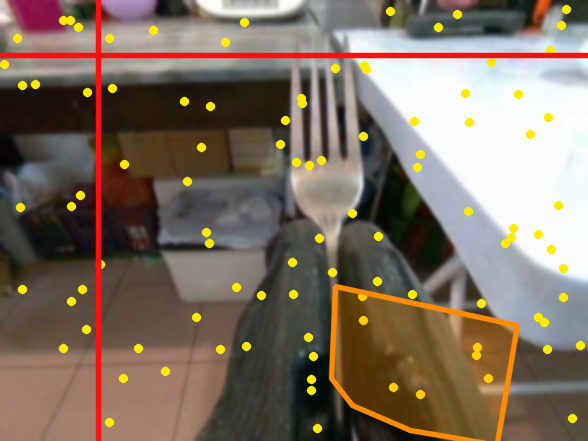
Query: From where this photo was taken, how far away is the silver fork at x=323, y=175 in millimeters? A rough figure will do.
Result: 117 mm from the camera.
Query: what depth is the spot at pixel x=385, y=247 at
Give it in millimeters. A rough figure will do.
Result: Looks like 79 mm.
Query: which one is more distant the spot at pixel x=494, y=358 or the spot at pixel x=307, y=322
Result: The spot at pixel x=494, y=358 is the more distant one.
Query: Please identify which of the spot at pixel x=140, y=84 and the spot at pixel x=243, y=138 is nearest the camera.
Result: Closer: the spot at pixel x=140, y=84
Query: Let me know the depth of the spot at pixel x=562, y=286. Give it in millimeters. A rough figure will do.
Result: Depth: 154 mm.
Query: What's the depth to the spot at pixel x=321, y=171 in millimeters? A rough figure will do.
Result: The camera is 118 mm from the spot at pixel x=321, y=171.
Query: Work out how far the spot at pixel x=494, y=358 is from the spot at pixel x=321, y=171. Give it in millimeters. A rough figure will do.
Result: Close to 1003 mm.
